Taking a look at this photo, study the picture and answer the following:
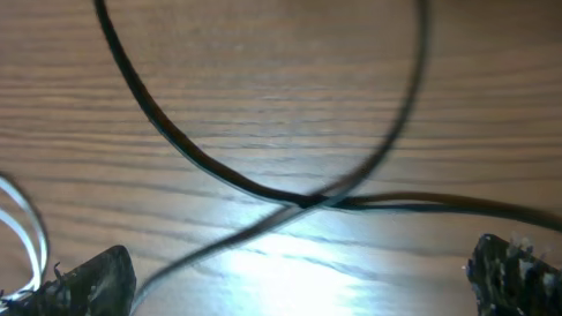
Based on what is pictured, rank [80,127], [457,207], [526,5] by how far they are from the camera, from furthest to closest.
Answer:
[80,127]
[457,207]
[526,5]

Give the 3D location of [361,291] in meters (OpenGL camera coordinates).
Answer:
(0.049, -0.080, -0.226)

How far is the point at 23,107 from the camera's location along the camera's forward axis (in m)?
0.226

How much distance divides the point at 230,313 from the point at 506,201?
17.7 centimetres

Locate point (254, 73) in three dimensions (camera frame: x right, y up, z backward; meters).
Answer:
(-0.014, 0.046, -0.200)

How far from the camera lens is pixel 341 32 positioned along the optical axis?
0.188 metres

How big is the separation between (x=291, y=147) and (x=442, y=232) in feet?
0.319

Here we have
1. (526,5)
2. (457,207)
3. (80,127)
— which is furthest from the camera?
(80,127)

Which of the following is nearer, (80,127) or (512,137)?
(512,137)

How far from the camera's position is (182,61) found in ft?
0.670

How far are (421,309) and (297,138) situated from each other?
12.7cm

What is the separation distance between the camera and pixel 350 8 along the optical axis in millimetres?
184

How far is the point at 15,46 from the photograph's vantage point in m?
0.216

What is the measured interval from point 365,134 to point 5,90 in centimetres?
21.3

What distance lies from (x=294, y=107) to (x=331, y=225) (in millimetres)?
71

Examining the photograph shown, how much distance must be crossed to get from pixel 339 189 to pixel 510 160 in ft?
0.298

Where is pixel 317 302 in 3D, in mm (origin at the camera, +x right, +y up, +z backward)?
(23, -89, -232)

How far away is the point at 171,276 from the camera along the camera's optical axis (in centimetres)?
24.3

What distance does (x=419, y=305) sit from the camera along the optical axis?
0.731ft

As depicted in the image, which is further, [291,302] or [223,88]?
[291,302]

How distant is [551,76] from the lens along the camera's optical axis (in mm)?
178

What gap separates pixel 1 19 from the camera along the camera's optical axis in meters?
0.213
